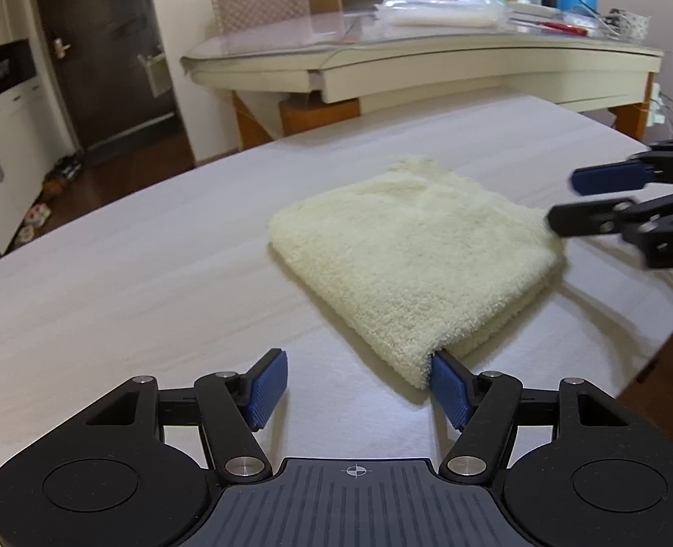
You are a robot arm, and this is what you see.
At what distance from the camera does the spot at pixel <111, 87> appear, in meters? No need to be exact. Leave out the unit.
2.48
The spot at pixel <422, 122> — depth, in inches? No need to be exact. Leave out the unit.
15
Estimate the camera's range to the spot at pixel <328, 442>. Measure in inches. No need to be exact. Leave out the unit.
6
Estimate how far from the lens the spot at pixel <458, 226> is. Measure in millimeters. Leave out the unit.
207
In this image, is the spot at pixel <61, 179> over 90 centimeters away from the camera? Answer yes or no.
yes
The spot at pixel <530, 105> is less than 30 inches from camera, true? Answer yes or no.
yes
